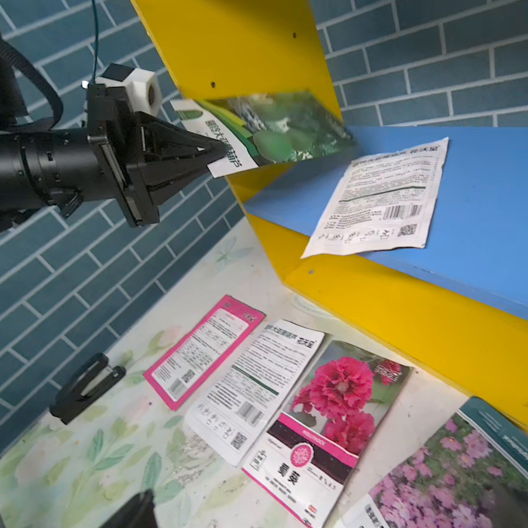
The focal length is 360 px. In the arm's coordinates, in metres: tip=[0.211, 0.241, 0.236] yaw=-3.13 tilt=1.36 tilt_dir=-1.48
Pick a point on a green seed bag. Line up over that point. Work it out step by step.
Green seed bag: pixel (274, 127)
Where the gripper would land: below the picture
Offset right in the picture ≈ -0.042 m
Offset up in the picture ≈ 0.333 m
Picture right, in the arm's axes = (cos(yaw), sin(yaw)) = (cos(-3.13), sin(-3.13)) = (-1.000, -0.012)
Picture up, in the arm's axes = (-sin(yaw), cos(yaw)) = (0.012, -1.000)
Move = offset right × picture right + offset up × picture up = -0.042 × (-1.000, -0.012) + 0.333 × (0.012, -1.000) = (0.046, -0.332) m
New position = tip + move = (0.211, 0.241) + (0.046, -0.332) = (0.257, -0.091) m
Length of the move = √(0.046² + (-0.332)²) = 0.335 m
Lined up already (within 0.02 m)? 0.335 ≥ 0.02, so no
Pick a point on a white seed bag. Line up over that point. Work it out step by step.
White seed bag: pixel (386, 199)
Where the gripper would land: below the picture
Offset right in the picture ≈ 0.041 m
Offset up in the picture ≈ 0.293 m
Picture right, in the arm's axes = (cos(yaw), sin(yaw)) = (cos(-3.13), sin(-3.13)) = (-1.000, -0.012)
Picture up, in the arm's axes = (-sin(yaw), cos(yaw)) = (0.012, -1.000)
Move = offset right × picture right + offset up × picture up = 0.041 × (-1.000, -0.012) + 0.293 × (0.012, -1.000) = (-0.037, -0.293) m
New position = tip + move = (0.211, 0.241) + (-0.037, -0.293) = (0.174, -0.052) m
Length of the move = √((-0.037)² + (-0.293)²) = 0.295 m
Lined up already (within 0.02 m)? 0.295 ≥ 0.02, so no
